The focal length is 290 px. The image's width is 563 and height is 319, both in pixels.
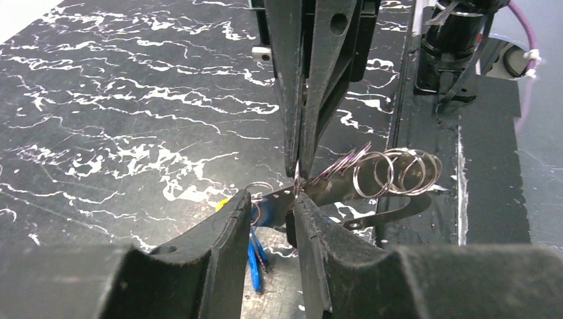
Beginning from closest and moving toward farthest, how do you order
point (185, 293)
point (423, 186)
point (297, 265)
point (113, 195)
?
point (185, 293)
point (423, 186)
point (297, 265)
point (113, 195)

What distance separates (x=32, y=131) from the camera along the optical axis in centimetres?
38.3

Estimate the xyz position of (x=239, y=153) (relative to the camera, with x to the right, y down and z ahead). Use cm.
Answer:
(-4.2, -1.0, 32.7)

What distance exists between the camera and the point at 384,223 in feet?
0.865

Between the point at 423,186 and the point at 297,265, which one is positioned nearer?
the point at 423,186

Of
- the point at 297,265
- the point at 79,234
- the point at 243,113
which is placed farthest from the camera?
the point at 243,113

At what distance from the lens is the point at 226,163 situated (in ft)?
1.053

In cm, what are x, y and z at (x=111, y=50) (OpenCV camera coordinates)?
(-27.7, -18.8, 47.9)

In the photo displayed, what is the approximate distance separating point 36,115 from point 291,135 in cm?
43.0

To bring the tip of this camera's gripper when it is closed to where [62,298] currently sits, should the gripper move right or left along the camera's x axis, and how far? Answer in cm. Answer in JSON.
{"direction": "left", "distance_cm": 2.0}

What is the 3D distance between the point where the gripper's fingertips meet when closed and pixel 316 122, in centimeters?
4.5

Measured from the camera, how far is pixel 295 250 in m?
0.257

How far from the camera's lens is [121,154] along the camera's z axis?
34.3cm

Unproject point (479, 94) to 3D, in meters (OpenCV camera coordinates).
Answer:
(0.244, -0.081, 0.341)

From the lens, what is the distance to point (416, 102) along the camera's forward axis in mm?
348

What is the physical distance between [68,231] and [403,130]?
37.5cm

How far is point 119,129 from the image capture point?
36.8 centimetres

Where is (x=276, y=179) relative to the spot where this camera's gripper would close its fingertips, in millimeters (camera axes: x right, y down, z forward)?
(3, 1, 153)

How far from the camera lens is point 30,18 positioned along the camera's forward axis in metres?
0.573

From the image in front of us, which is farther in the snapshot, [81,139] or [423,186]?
[81,139]

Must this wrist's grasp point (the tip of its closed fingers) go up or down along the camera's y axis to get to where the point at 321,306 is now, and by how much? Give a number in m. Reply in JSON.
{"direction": "down", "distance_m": 0.016}

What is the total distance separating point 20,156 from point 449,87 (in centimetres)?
53.4

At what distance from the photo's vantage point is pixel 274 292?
0.238 metres

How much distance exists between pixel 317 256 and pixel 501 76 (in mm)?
420

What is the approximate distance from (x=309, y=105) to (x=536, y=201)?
10.14 inches

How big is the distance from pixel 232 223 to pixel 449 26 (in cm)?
38.3

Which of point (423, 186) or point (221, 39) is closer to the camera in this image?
point (423, 186)
